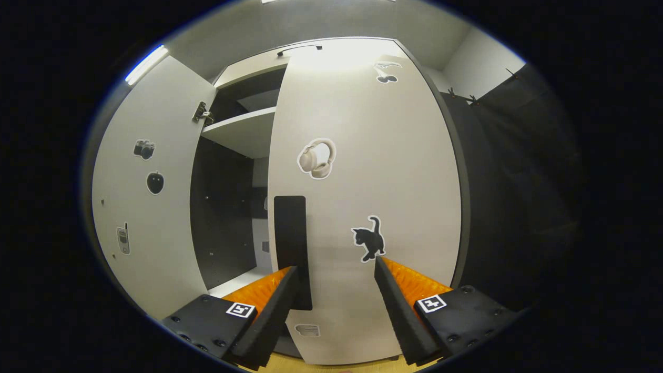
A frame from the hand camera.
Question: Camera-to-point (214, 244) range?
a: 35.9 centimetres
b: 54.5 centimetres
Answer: a

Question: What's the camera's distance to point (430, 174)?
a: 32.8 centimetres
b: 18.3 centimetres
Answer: b

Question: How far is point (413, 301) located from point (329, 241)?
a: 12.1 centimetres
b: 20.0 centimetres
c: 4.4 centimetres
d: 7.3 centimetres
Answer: a

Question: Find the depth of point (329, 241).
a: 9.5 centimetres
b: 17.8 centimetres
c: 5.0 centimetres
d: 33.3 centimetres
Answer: b

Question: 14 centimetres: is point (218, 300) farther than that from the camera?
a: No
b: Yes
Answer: a

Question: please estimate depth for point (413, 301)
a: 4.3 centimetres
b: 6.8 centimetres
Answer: b

